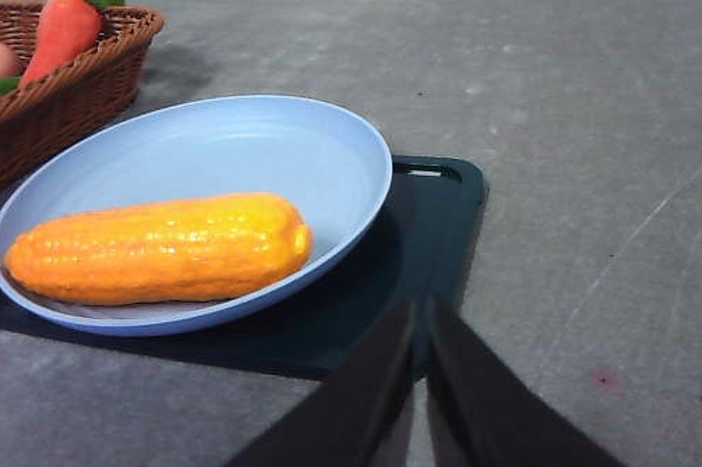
Q: How far back from the lens is the flat black tray? (in meters)
A: 0.333
Q: How far back from the lens is the light-blue plate? (in meters)
A: 0.405
Q: How far back from the lens is the corn? (in meters)
A: 0.271
Q: How much length does the corn have? (in meters)
A: 0.136
Q: Can you estimate how wide the corn actually is? (in meters)
A: 0.044
